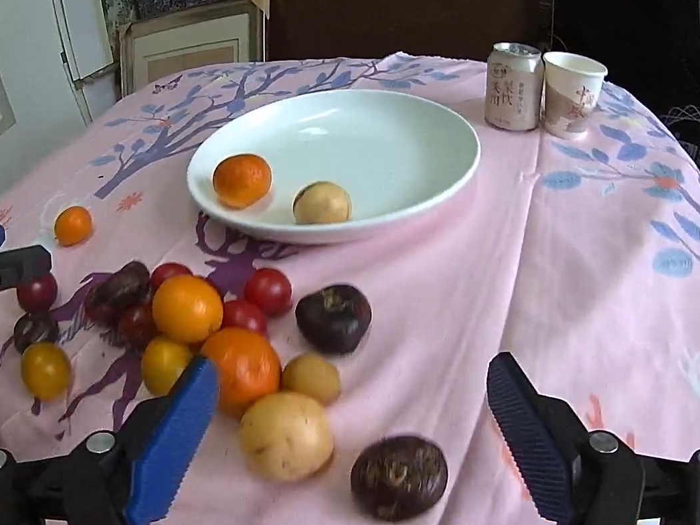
Is the white plate located at column 386, row 142 or the lone small orange located at column 73, row 226 the nearer one? Answer in a sentence.
Checking the white plate located at column 386, row 142 against the lone small orange located at column 73, row 226, the one with less depth is the lone small orange.
Which object, the yellow passion fruit located at column 322, row 203 or the drink can located at column 513, row 86, has more distance to the camera? Answer in a sentence.
In this photo, of the yellow passion fruit located at column 322, row 203 and the drink can located at column 513, row 86, the more distant one is the drink can.
Which is nearer to us in this shot, the paper cup located at column 571, row 94 or the orange mandarin located at column 242, row 181? Answer in a sentence.
For the paper cup located at column 571, row 94 versus the orange mandarin located at column 242, row 181, closer to the camera is the orange mandarin.
Width across the orange mandarin located at column 242, row 181, please. Answer in a sentence.
The real-world width of the orange mandarin located at column 242, row 181 is close to 1.9 in.
